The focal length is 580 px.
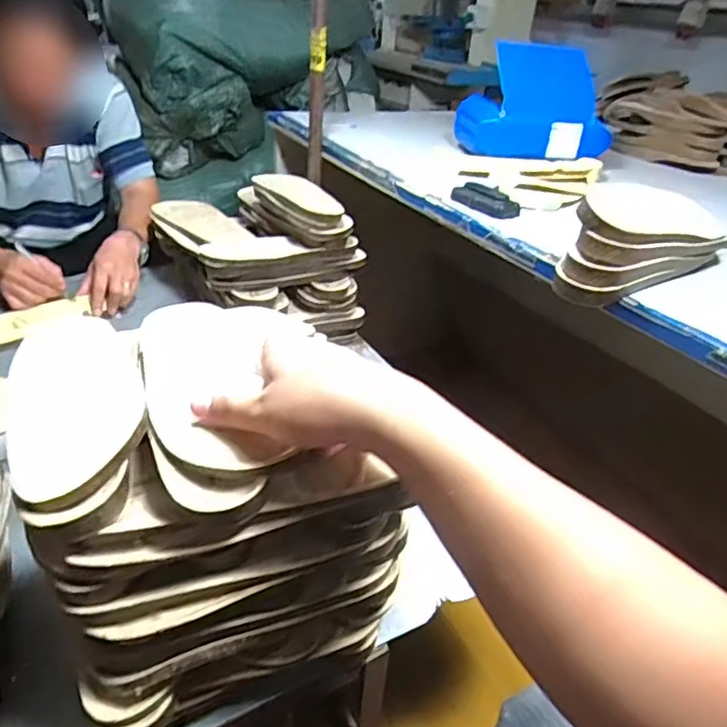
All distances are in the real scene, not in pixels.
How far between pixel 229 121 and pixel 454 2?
1324 millimetres

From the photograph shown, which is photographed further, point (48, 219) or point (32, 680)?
point (48, 219)

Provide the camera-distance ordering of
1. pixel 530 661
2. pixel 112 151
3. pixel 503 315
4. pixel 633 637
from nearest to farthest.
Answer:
pixel 633 637 < pixel 530 661 < pixel 112 151 < pixel 503 315

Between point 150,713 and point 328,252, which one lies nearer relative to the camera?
point 150,713

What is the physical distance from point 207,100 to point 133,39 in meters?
0.261

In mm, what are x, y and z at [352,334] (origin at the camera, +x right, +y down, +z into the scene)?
(-22, -56, 1119)

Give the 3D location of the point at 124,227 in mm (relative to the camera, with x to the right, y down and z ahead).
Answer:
(-507, -289, 1239)

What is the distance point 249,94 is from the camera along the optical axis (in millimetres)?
1863

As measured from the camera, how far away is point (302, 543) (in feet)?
1.475

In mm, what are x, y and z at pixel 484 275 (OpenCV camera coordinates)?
(339, -247, 1640)

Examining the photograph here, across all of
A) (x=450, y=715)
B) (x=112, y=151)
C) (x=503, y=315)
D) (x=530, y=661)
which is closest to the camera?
(x=530, y=661)

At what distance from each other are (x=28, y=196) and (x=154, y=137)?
60.8 centimetres

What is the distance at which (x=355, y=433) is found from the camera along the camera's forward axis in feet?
1.162

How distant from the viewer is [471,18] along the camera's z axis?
233.5cm

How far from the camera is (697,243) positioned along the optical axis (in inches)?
25.90

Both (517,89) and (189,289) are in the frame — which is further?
(189,289)

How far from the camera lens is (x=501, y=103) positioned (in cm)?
104.7

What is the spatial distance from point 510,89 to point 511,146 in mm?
97

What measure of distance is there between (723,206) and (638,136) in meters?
0.228

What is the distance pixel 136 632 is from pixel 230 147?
1765mm

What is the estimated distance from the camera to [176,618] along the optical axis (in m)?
0.424

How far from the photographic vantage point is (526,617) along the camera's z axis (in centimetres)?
33.1

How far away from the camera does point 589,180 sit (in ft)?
3.387
